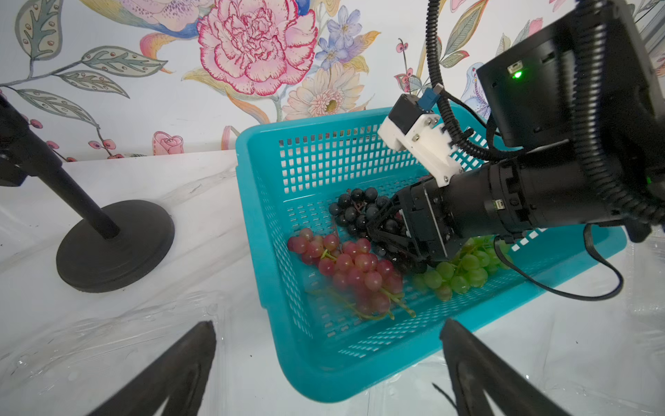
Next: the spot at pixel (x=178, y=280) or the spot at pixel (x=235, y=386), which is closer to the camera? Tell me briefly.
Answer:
Should be the spot at pixel (x=235, y=386).
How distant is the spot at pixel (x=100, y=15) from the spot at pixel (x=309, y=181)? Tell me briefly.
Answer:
About 290 mm.
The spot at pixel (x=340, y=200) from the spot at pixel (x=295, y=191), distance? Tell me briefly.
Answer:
Around 67 mm.
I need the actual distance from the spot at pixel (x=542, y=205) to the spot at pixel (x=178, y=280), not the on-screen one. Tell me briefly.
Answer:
My estimate is 335 mm.
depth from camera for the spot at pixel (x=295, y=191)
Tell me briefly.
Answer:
Roughly 335 mm.
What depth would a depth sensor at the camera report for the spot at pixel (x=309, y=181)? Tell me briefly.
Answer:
Depth: 334 mm.
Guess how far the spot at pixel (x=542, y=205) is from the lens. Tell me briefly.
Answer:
The spot at pixel (x=542, y=205) sits about 148 mm away.
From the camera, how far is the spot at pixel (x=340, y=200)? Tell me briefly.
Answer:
The spot at pixel (x=340, y=200) sits about 323 mm away.
